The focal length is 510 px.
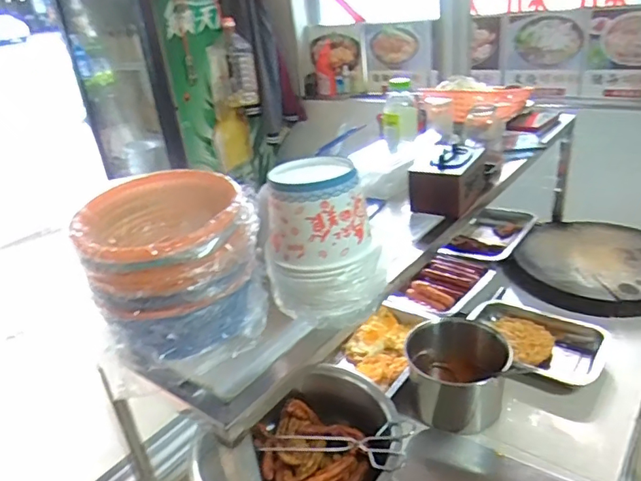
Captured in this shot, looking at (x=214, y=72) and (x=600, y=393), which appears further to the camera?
(x=214, y=72)

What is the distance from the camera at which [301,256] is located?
1.950 ft

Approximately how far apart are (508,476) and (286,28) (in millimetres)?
1880

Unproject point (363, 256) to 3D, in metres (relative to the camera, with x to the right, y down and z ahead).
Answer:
(0.052, 0.019, 0.613)

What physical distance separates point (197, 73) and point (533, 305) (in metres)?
1.493

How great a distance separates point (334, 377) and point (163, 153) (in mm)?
1571

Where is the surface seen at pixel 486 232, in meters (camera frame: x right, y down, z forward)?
(0.507, -0.023, 1.569)

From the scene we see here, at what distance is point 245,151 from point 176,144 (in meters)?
0.320

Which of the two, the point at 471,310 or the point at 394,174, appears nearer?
the point at 394,174

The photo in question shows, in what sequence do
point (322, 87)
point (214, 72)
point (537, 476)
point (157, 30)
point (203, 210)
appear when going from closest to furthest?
point (203, 210), point (537, 476), point (157, 30), point (214, 72), point (322, 87)

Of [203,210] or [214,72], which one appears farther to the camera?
[214,72]

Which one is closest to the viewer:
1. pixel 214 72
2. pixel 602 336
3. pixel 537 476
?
pixel 537 476

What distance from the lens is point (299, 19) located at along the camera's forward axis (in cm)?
205.6

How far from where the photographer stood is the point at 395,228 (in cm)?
93.4

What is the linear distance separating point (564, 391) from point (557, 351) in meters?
0.162

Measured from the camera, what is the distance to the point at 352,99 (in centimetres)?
224.8

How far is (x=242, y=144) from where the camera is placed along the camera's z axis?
2.295 metres

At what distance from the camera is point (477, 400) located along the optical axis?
35.18 inches

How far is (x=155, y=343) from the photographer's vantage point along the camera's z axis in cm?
53.3

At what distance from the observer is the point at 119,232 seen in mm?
609

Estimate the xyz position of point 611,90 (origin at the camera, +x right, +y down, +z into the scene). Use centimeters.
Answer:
(114.2, -59.0, 201.7)

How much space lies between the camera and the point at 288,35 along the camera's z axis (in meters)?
2.134

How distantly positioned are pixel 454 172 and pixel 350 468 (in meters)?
0.494
